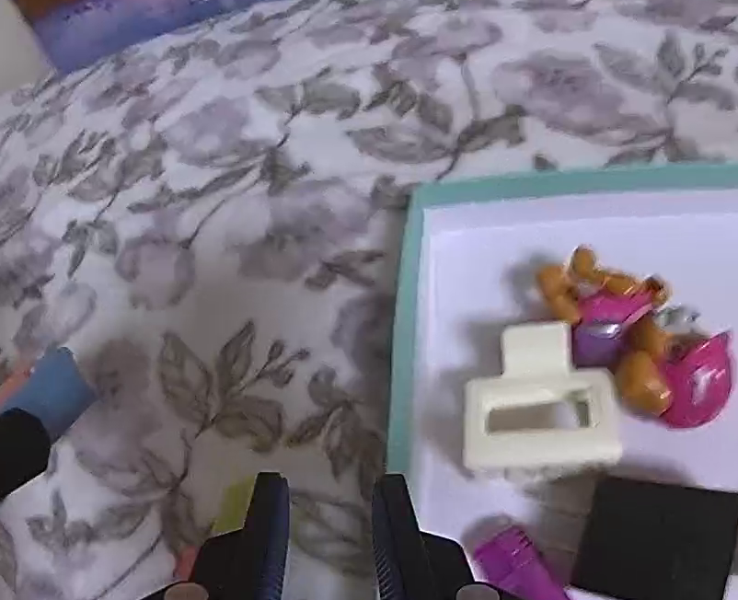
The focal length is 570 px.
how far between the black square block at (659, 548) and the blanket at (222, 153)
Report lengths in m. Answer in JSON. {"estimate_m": 0.30}
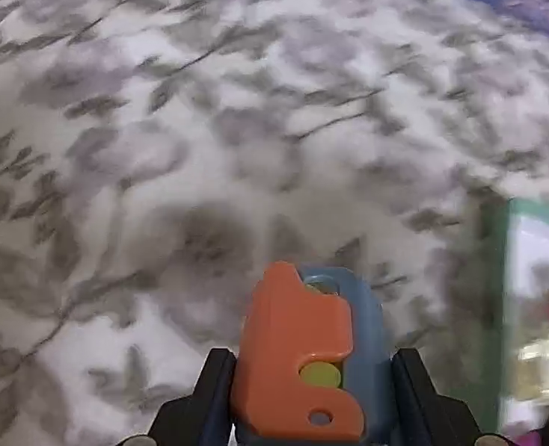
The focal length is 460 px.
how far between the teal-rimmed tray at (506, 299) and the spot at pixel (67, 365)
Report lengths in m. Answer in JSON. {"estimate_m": 0.22}
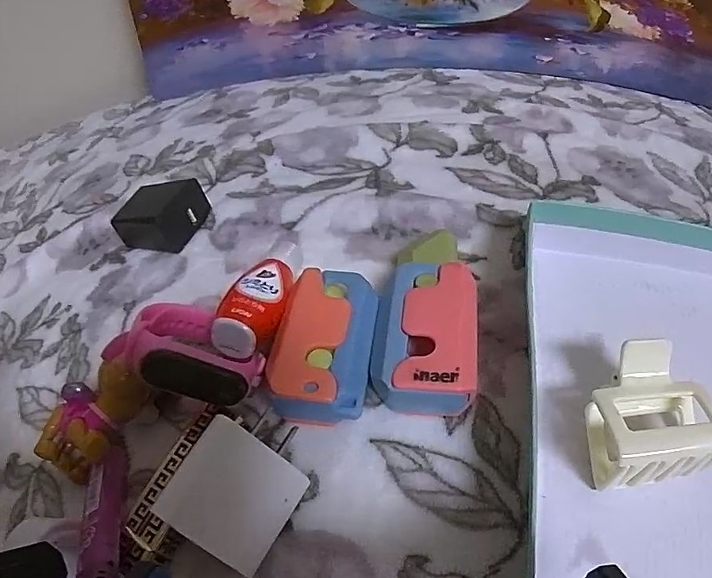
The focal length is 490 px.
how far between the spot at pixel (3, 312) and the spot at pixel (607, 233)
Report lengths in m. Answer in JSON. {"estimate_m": 0.39}
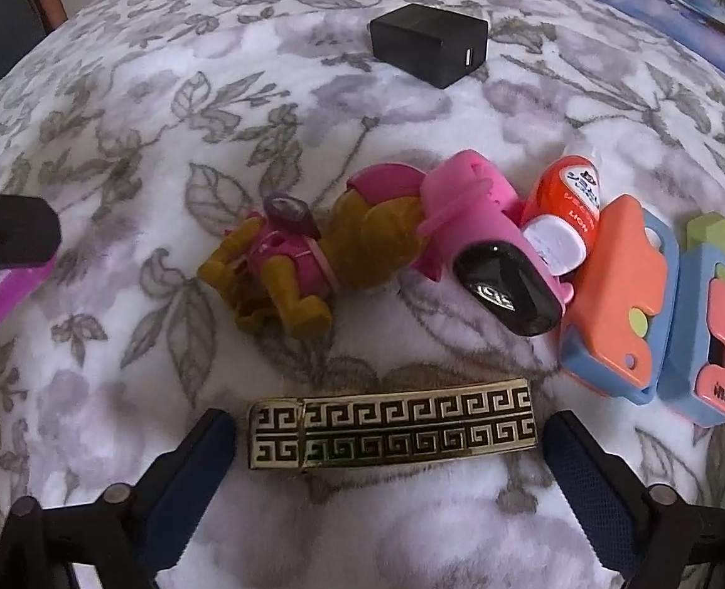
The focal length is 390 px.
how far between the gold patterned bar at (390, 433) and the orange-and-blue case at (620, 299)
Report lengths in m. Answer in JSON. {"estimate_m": 0.08}
